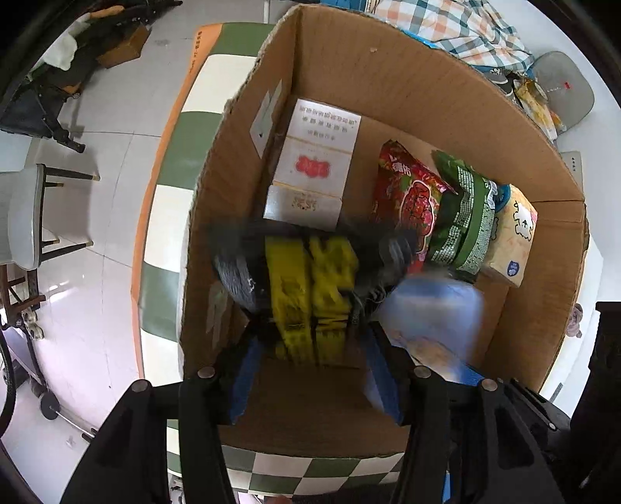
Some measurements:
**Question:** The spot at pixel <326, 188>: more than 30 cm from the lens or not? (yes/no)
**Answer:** No

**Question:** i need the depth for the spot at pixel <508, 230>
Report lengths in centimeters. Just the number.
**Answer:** 17.0

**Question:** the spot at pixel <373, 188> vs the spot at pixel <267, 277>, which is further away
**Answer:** spot at pixel <373, 188>

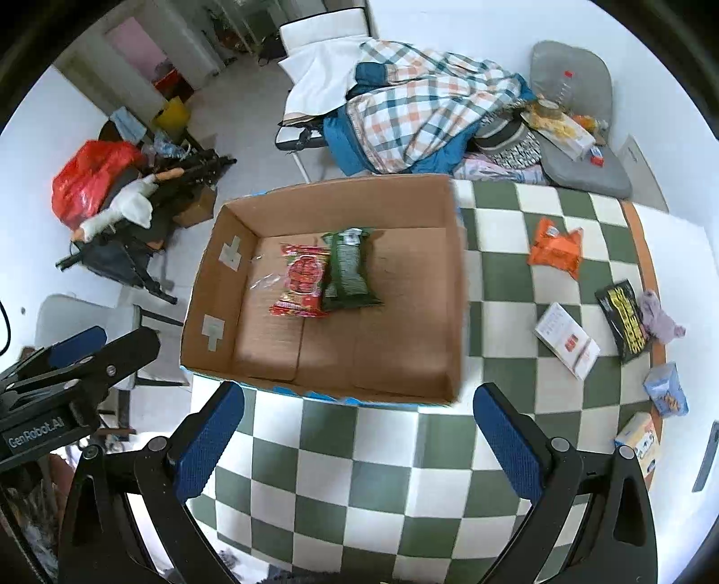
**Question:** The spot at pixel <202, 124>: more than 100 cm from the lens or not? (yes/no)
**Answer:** Yes

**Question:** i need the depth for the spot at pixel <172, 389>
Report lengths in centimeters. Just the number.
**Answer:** 130.5

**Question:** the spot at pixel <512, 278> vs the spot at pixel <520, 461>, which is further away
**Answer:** spot at pixel <512, 278>

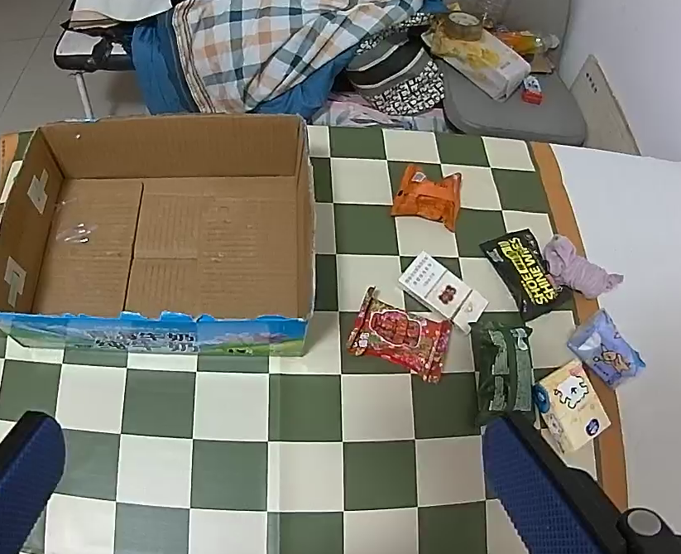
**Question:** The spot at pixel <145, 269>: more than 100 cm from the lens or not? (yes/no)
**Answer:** No

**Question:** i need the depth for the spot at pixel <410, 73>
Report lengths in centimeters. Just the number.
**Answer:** 119.2

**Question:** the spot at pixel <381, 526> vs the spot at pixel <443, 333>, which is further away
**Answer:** spot at pixel <443, 333>

